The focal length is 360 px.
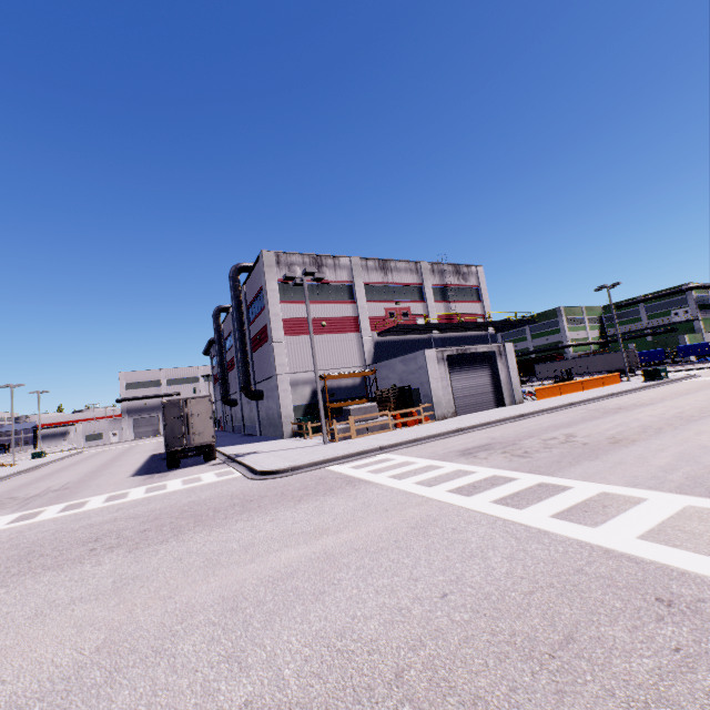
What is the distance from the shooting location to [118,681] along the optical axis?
3.88 m

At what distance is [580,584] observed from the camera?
443cm

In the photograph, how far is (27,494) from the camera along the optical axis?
62.6ft

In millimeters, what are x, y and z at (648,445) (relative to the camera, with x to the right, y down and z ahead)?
(8815, 2716, 10664)

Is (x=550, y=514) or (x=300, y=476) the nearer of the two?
(x=550, y=514)

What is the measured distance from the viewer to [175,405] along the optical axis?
66.0 feet

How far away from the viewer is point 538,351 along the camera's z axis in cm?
7856

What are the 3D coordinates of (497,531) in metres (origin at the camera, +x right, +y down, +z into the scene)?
(2.51, 3.11, 6.24)

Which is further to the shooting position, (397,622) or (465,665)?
(397,622)

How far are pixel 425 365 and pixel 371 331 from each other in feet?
30.1

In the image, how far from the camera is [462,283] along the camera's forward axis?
38531 mm

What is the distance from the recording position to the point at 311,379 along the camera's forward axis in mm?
28672

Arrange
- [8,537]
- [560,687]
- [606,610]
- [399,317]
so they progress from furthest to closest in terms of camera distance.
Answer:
[399,317] > [8,537] > [606,610] > [560,687]

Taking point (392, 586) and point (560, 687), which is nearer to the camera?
point (560, 687)

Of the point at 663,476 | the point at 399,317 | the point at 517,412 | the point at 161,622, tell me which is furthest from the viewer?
the point at 399,317

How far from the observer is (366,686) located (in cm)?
334

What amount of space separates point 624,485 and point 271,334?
2389 cm

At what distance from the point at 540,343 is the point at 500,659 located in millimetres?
86431

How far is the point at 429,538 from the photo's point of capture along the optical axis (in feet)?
20.9

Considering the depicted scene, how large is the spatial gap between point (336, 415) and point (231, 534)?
21.3 metres

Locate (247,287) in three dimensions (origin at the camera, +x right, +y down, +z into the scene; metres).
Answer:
(-10.39, -6.51, 34.44)

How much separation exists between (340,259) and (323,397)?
41.0 feet

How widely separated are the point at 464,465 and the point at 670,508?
5.72 m
